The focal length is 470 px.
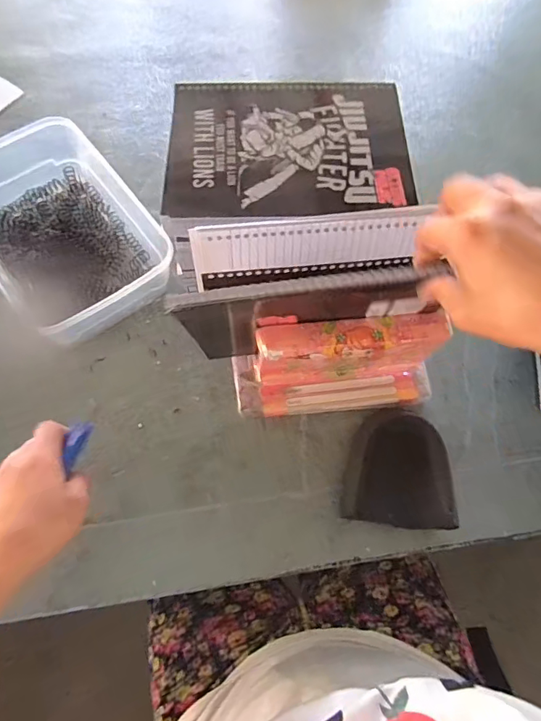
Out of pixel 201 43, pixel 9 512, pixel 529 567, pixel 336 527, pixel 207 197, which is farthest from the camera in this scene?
pixel 201 43

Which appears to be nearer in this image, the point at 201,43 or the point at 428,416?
the point at 428,416

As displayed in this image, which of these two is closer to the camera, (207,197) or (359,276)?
(359,276)

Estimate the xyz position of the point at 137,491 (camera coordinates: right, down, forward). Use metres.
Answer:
(-0.124, 0.122, 0.426)

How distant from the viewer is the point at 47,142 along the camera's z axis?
20.79 inches

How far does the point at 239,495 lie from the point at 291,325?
6.71 inches

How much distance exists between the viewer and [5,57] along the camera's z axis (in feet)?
2.112

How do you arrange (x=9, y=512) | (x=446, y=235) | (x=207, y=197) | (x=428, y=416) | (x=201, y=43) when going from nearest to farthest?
(x=446, y=235)
(x=9, y=512)
(x=207, y=197)
(x=428, y=416)
(x=201, y=43)

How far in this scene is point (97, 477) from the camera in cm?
42.3

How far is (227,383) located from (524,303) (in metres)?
0.294

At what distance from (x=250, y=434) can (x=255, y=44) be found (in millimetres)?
571

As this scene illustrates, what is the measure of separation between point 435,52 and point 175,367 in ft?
1.938

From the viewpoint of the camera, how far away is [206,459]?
17.39 inches

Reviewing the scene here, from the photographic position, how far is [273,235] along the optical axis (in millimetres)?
335

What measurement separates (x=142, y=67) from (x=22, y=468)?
56.9 centimetres

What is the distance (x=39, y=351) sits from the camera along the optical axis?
477 millimetres

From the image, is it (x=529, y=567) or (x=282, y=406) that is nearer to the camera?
(x=282, y=406)

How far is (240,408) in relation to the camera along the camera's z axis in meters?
0.446

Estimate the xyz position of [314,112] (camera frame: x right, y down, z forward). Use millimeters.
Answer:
(37, -214, 418)

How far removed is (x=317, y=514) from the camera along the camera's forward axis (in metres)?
0.428

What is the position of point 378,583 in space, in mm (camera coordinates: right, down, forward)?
(131, 272, 570)

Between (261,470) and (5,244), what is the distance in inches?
14.02

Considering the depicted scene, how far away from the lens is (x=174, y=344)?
1.597 feet
